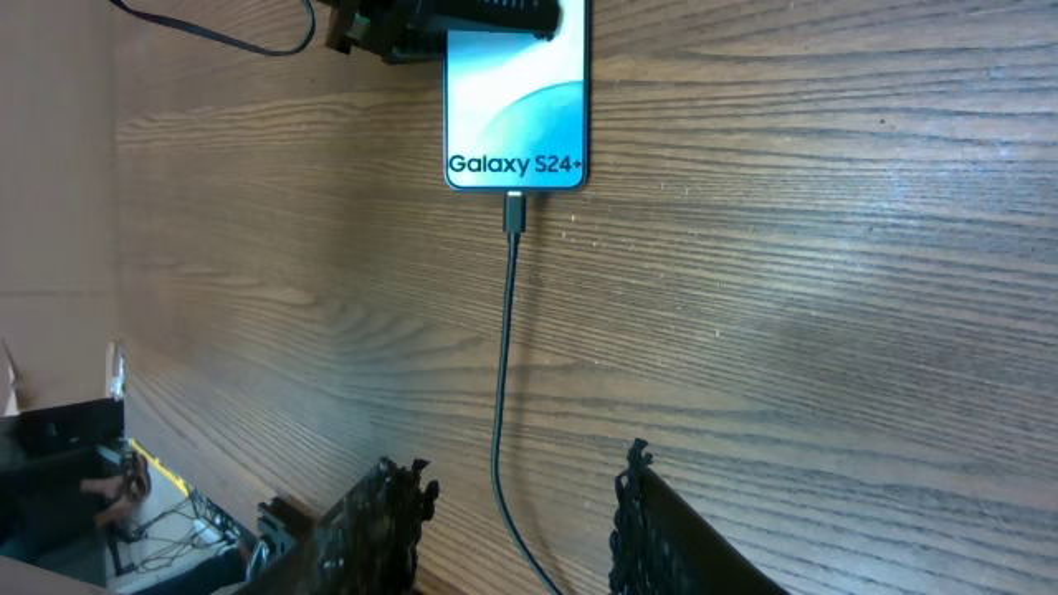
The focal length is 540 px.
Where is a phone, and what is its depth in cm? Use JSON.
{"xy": [516, 75], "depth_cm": 28.6}
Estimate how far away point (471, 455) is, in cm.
35.8
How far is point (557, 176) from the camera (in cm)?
28.9
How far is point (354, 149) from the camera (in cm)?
40.8
